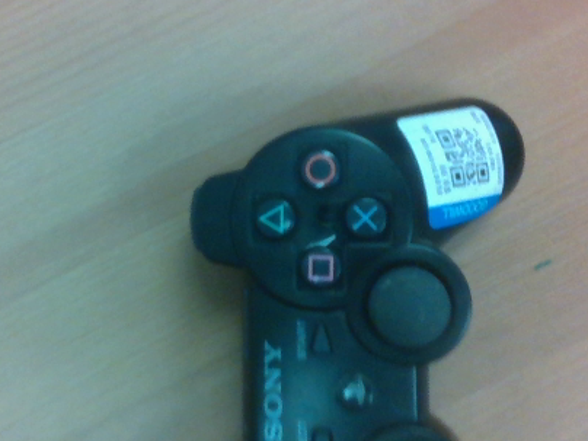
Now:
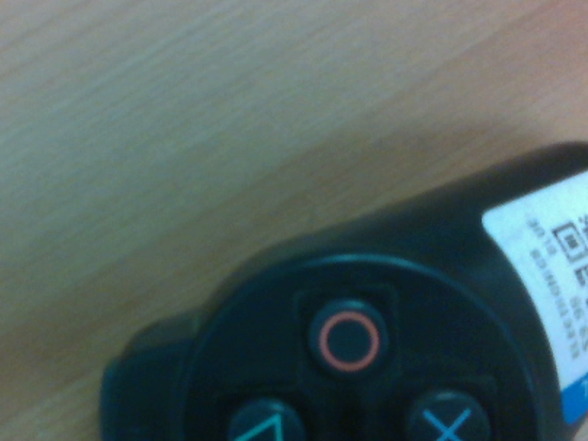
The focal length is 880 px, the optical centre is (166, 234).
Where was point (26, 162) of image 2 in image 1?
[156, 91]
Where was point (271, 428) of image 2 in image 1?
[278, 212]
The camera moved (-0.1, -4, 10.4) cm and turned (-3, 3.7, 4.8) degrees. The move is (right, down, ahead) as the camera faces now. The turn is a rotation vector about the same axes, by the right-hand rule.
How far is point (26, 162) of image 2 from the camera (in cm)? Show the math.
Match in image 1: (156, 91)
Lens distortion: small
With the camera's turn undone = (156, 91) rotated by (3, -3.7, -4.8) degrees = (85, 47)
Shift in y = 47 - 162 = -115 px
Pixels from centre = 47 - 234 = -187 px
Depth = (focal length · move down - pixels from centre · move ahead) / shift = (880 · (-4) - (-187) · 10.4) / (-115) = (-3520 - (-1944.8)) / (-115) = -1575.2 / (-115) = 13.7 cm
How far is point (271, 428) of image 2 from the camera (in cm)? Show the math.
Match in image 1: (278, 212)
Lens distortion: small
With the camera's turn undone = (278, 212) rotated by (3, -3.7, -4.8) degrees = (217, 159)
Shift in y = 159 - 428 = -269 px
Pixels from centre = 159 - 234 = -75 px
Depth = (focal length · move down - pixels from centre · move ahead) / shift = (880 · (-4) - (-75) · 10.4) / (-269) = (-3520 - (-780)) / (-269) = -2740 / (-269) = 10.2 cm
